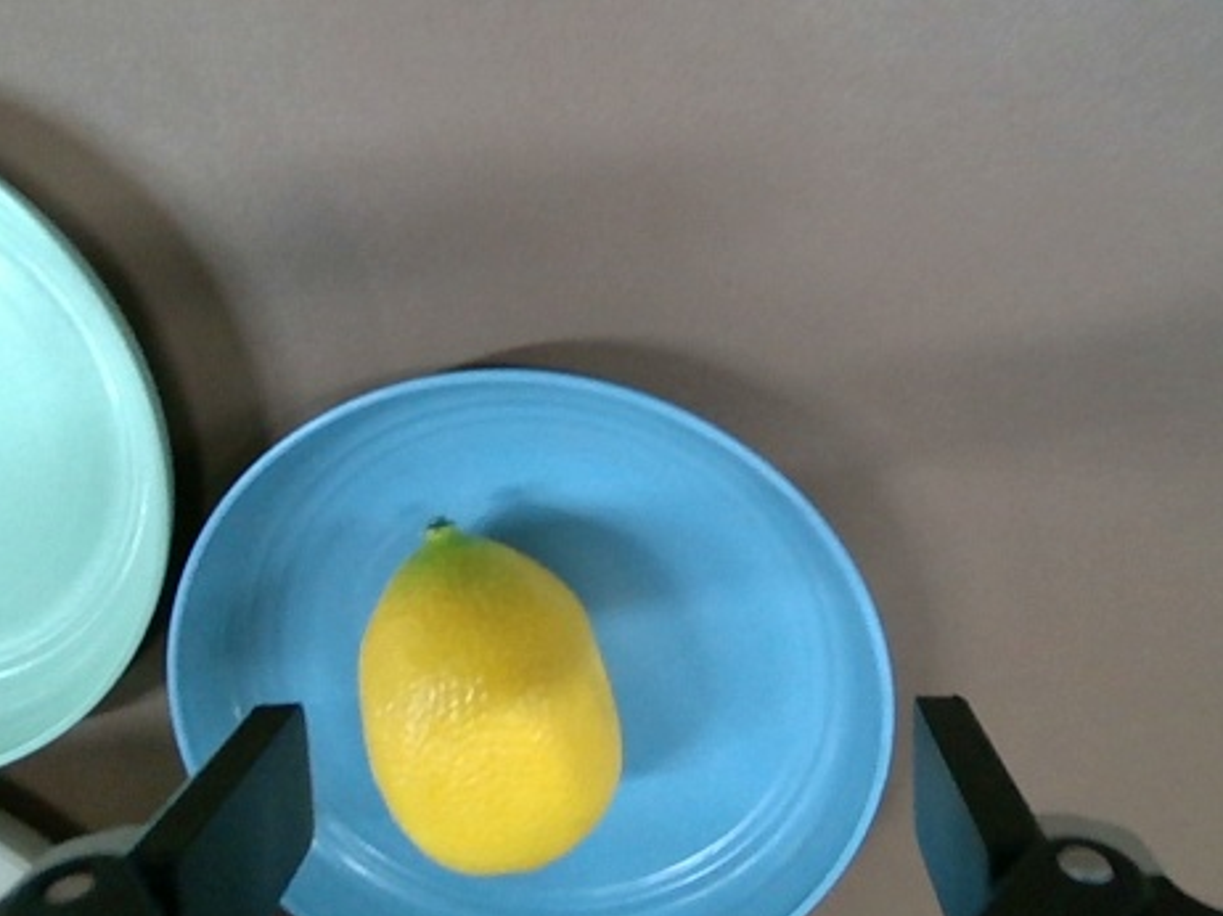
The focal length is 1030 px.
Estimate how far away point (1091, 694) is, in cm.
29.5
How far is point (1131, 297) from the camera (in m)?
0.265
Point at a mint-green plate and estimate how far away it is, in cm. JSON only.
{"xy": [1, 496], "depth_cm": 28.5}
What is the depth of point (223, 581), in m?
0.276
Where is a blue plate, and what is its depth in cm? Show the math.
Position in the image: (737, 626)
Edge pixels: (170, 671), (888, 671)
Apparent size = 888 - 170 = 718 px
Actual size ≈ 19.5 cm
Depth = focal length · actual size / apparent size = 1030 · 19.5 / 718 = 28.0 cm
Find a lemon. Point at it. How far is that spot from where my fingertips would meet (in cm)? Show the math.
Where the fingertips would meet: at (613, 713), depth ≈ 16.4 cm
Lemon: at (483, 687), depth ≈ 23.9 cm
Ahead = object depth - fingertip depth = 23.9 - 16.4 = 7.5 cm
Right of the fingertips ≈ -3.6 cm
Down from the fingertips ≈ 2.1 cm
Distance = √(ahead² + right² + down²) = √(7.5² + (-3.6)² + 2.1²) = 8.6 cm
